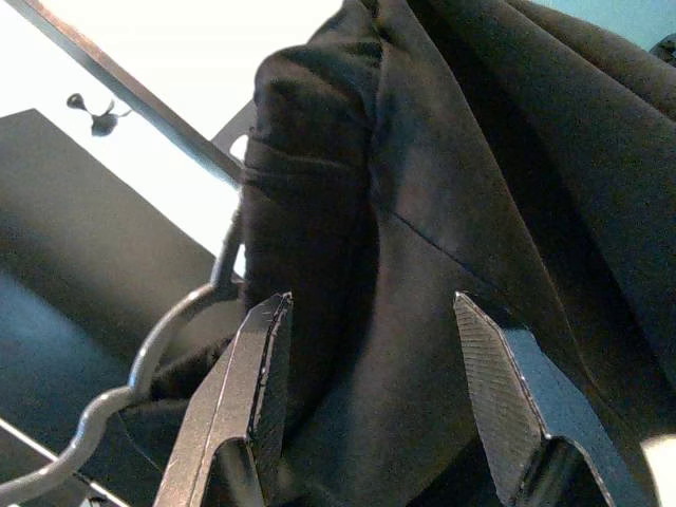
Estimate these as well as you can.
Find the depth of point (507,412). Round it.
It's about 8 cm away.
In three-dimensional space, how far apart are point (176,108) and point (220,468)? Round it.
My estimate is 102 cm.
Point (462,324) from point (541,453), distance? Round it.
About 4 cm.
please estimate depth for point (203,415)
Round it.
7 cm from the camera.
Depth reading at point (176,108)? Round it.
The depth is 97 cm.
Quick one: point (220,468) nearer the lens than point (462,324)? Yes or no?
Yes
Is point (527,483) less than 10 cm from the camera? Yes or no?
Yes
